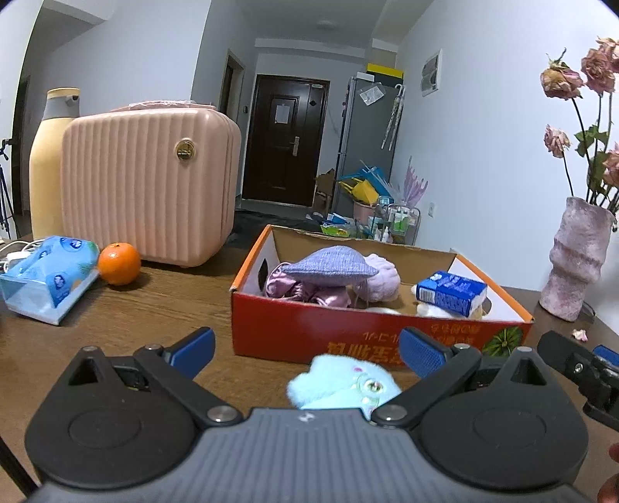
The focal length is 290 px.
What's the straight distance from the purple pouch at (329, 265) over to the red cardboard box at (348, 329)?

67 millimeters

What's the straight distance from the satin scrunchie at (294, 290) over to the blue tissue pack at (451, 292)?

182 millimeters

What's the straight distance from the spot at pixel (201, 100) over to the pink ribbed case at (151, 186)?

2689 millimeters

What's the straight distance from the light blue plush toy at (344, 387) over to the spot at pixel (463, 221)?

1403 millimeters

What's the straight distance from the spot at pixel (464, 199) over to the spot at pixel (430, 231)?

415 millimeters

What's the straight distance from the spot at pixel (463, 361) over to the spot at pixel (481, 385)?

14 millimeters

